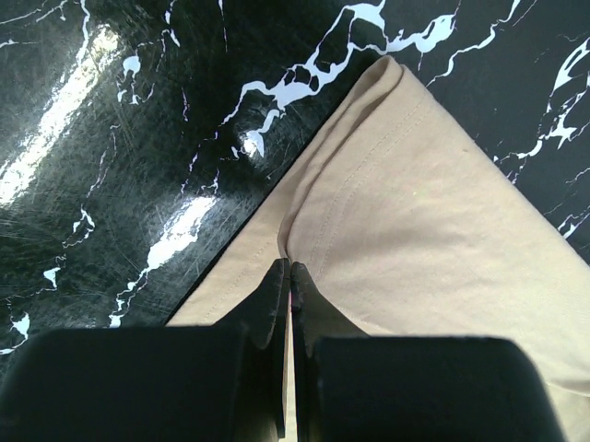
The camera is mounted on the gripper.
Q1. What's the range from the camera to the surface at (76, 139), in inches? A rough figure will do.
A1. 6 inches.

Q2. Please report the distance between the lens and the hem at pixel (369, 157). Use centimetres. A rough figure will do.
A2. 18 centimetres.

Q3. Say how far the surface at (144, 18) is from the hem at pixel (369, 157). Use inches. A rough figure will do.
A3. 4 inches.

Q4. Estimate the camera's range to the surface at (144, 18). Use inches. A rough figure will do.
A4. 5 inches.

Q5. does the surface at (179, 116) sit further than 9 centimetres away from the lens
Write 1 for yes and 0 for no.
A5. 1

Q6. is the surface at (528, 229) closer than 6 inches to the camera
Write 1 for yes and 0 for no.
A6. 0

